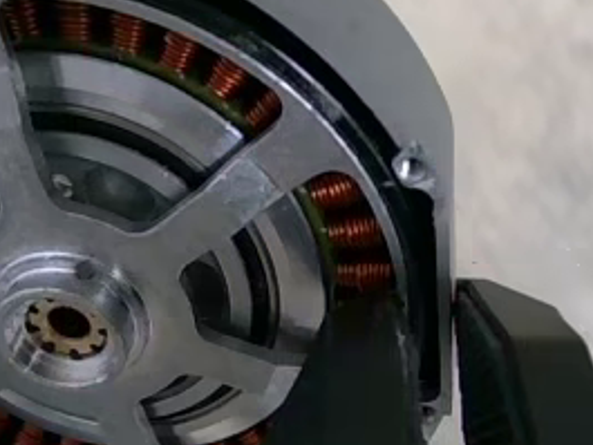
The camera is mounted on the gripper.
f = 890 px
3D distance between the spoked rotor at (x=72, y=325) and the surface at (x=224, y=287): 2 cm
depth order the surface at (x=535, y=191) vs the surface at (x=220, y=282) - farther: the surface at (x=535, y=191)
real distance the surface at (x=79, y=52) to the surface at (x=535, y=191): 11 cm
